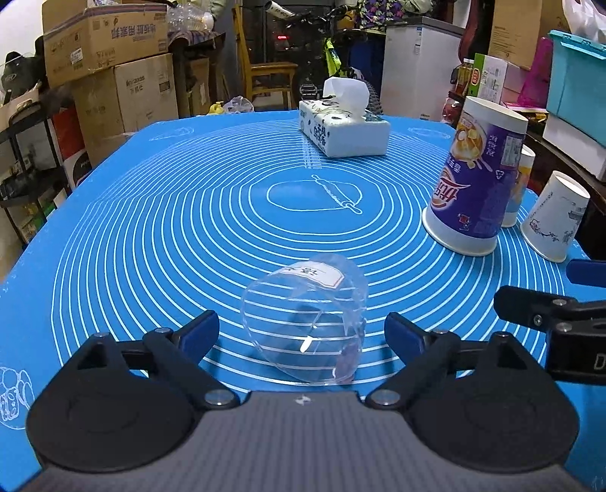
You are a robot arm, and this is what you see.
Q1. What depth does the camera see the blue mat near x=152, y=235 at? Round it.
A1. 23 centimeters

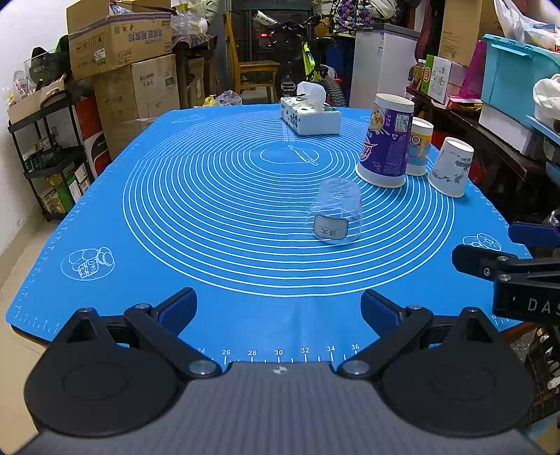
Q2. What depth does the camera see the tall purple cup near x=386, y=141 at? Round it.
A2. 31 centimeters

